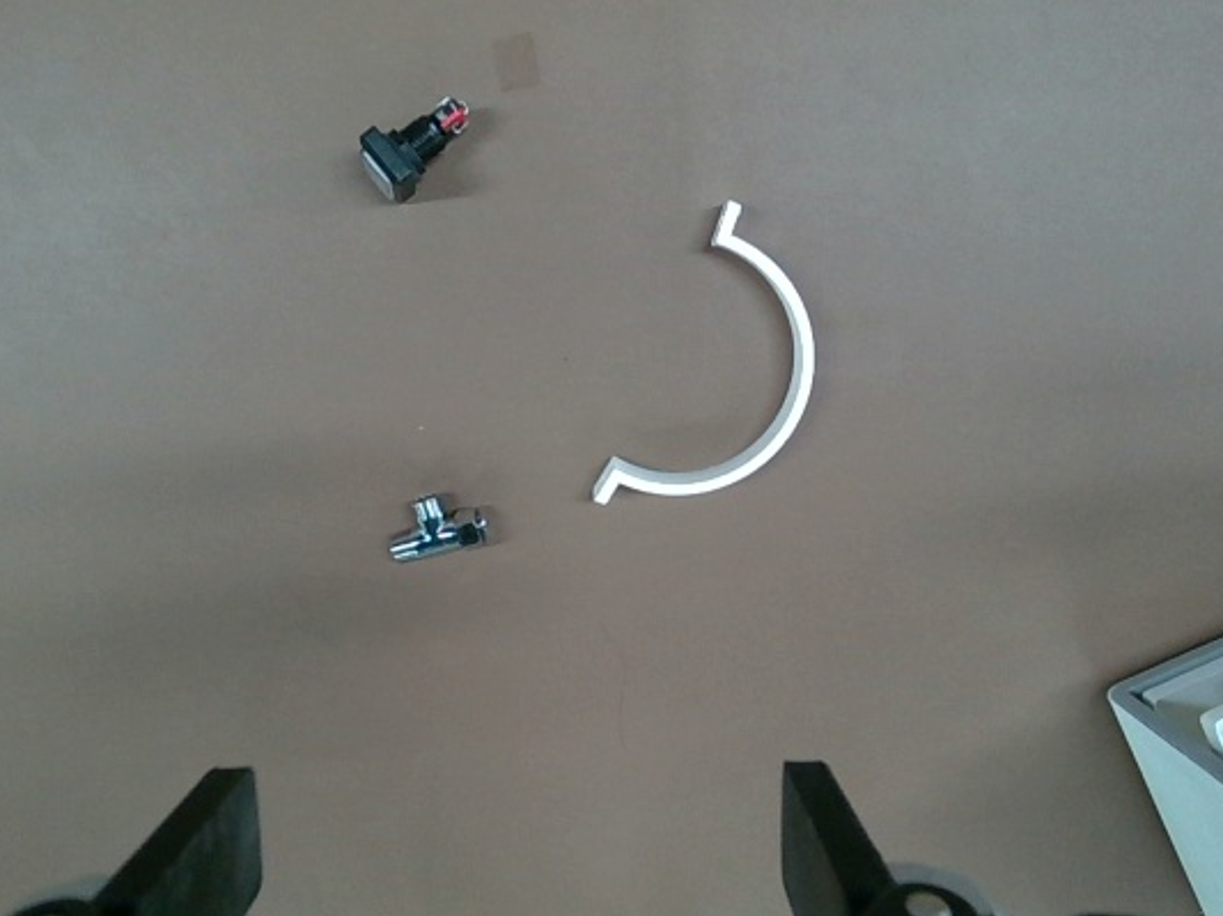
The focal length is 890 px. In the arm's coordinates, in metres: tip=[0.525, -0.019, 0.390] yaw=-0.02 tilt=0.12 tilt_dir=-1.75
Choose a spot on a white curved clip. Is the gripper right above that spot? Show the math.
White curved clip: pixel (739, 467)
Where the gripper would land: (576, 416)
Error right in the picture ≈ 0.100 m
Error up in the picture ≈ -0.030 m
Picture right, in the arm's axes = (cos(yaw), sin(yaw)) = (cos(-0.02), sin(-0.02)) = (1.000, -0.020)
Picture up, in the arm's axes = (-sin(yaw), cos(yaw)) = (0.020, 1.000)
Move = error right × picture right + error up × picture up = 0.100 × (1.000, -0.020) + (-0.030) × (0.020, 1.000) = (0.099, -0.032) m
Goal = tip + move = (0.525, -0.019) + (0.099, -0.032) = (0.624, -0.051) m
Length of the move = √(0.099² + (-0.032)²) = 0.104 m
Lined up (within 0.02 m)? 0.104 ≥ 0.02, so no
